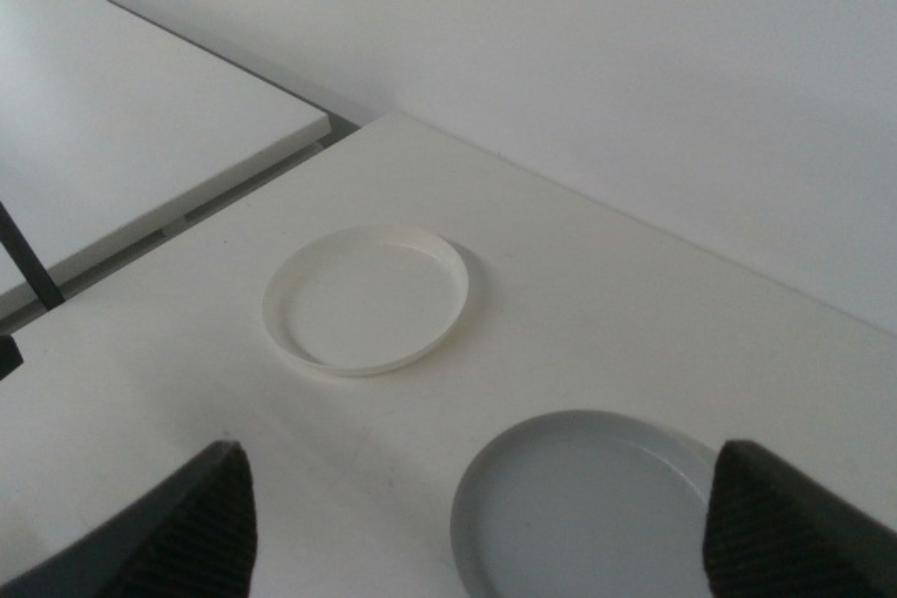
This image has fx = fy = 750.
1. how far is the grey bowl at (592,500) off the gripper centerline, left or right?
right by 9.7cm
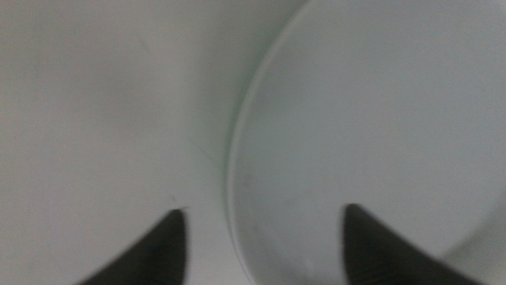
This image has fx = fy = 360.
2. how far is the bowl at (379,119) off the gripper centerline, left or right?
right by 5.7cm
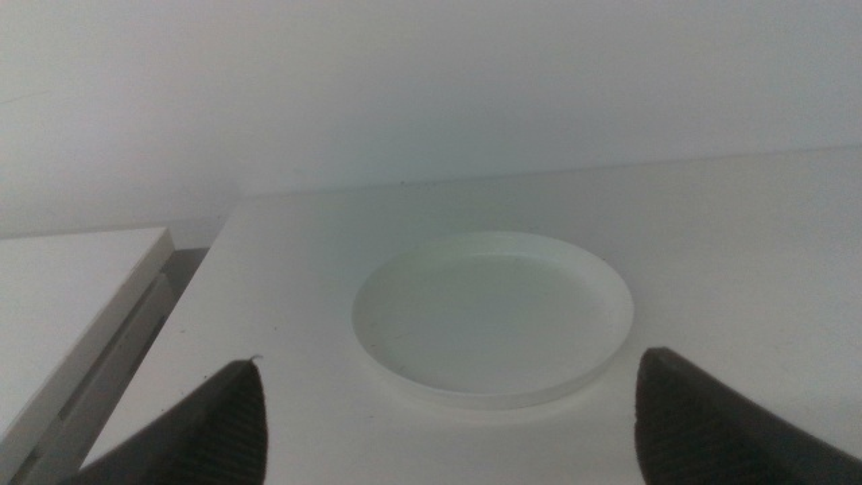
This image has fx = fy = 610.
3. how far is the white bowl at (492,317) off the gripper centerline, left or right?
right by 3.7cm
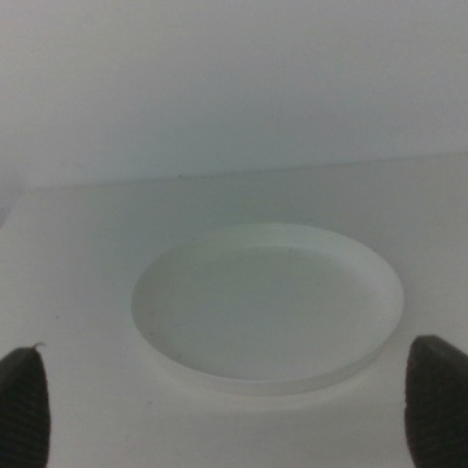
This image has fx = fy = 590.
4. how far is the white bowl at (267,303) off the gripper centerline, left or right?
right by 3.8cm
